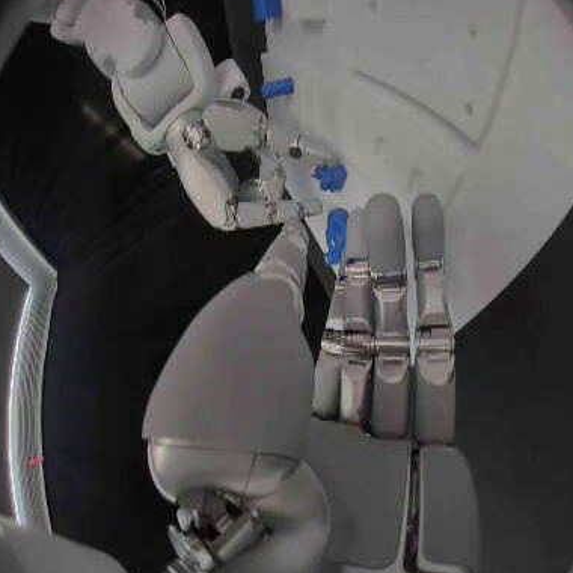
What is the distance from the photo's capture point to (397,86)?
0.297 feet

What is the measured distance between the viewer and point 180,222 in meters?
1.011

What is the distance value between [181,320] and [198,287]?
0.126 m

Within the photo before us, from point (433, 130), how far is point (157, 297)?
3.199 ft

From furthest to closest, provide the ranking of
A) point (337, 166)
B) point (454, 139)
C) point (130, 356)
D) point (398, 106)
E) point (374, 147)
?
point (130, 356)
point (337, 166)
point (374, 147)
point (398, 106)
point (454, 139)

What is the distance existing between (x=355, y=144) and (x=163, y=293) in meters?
0.893

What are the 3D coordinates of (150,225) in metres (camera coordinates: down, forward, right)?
(-0.297, 1.064, -0.818)

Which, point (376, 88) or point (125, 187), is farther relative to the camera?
point (125, 187)

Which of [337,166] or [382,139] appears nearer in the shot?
[382,139]

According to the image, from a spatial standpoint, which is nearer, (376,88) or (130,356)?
(376,88)

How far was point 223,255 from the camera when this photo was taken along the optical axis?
83.8 centimetres

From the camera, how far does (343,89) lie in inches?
5.48

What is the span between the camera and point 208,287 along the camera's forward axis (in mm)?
778

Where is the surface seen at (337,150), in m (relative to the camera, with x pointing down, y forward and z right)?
(-0.108, 0.181, 0.048)

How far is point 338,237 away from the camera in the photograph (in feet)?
0.682

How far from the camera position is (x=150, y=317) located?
76.6 cm

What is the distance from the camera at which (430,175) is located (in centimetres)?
9.7

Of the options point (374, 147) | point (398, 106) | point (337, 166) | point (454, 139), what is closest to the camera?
point (454, 139)

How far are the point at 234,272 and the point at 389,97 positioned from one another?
735 millimetres

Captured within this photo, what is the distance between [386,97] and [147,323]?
3.122 ft

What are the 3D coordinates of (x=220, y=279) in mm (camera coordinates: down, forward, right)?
(-23, 782, -257)

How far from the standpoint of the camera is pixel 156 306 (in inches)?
30.94

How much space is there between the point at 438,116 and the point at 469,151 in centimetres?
2.2
